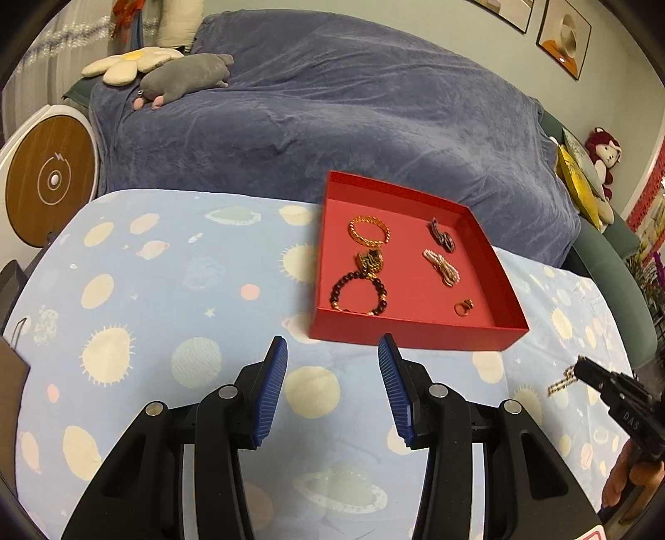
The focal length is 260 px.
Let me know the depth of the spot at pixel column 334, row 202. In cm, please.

The depth is 38.2 cm.

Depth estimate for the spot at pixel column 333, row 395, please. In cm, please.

That's 20.1 cm.

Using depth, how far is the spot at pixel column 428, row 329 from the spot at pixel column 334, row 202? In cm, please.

24.7 cm

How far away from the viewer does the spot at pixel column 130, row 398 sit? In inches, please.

It's roughly 5.9 in from the lens.

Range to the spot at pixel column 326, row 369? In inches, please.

Maybe 8.4 in.

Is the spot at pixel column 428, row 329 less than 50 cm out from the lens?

yep

